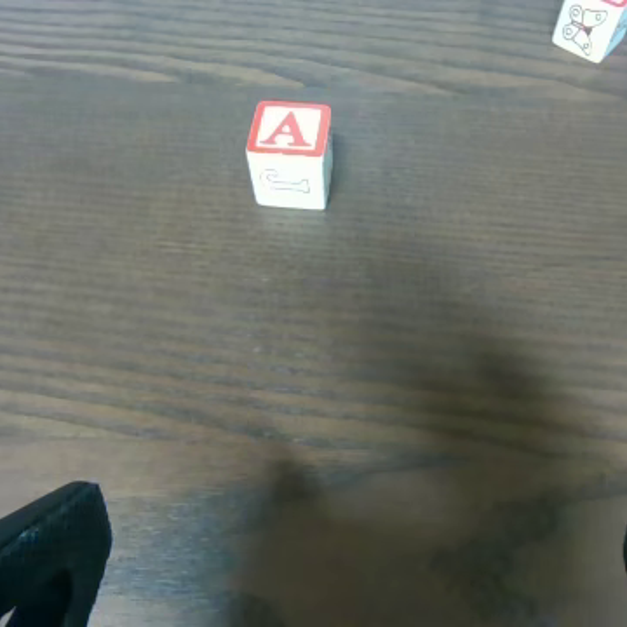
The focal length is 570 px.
**Question:** In a 1x2 grid whose cells are indexed by increasing x, which cell contains the cube located at 593,40, column 1 or column 0?
A: column 0
B: column 1
**Answer:** B

**Question:** Seen from the wrist camera, should the robot steer its gripper right or left to retreat from the cube located at 593,40?
A: right
B: left
**Answer:** B

